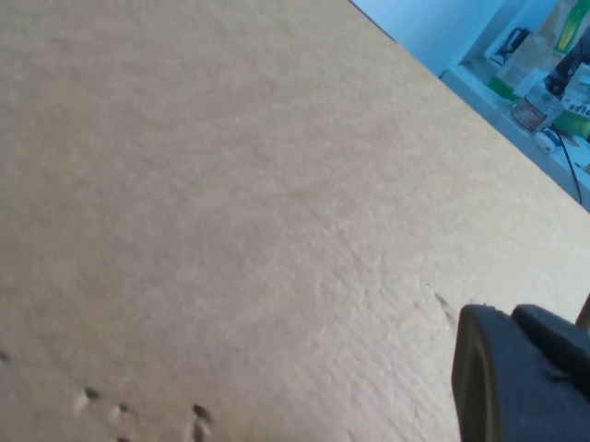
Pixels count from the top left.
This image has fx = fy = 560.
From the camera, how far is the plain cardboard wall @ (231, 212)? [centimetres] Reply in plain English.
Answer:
About 13.6 cm from the camera.
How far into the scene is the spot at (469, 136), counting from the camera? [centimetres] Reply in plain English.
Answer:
Somewhere near 23.1 cm.
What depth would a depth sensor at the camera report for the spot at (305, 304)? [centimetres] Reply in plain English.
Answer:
Roughly 12.9 cm from the viewpoint.
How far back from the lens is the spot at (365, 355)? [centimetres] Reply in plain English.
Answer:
The spot at (365, 355) sits about 12.8 cm away.
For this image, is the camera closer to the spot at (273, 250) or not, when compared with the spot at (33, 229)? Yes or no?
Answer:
No.
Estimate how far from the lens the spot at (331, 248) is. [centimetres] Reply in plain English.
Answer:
The spot at (331, 248) sits about 14.5 cm away.
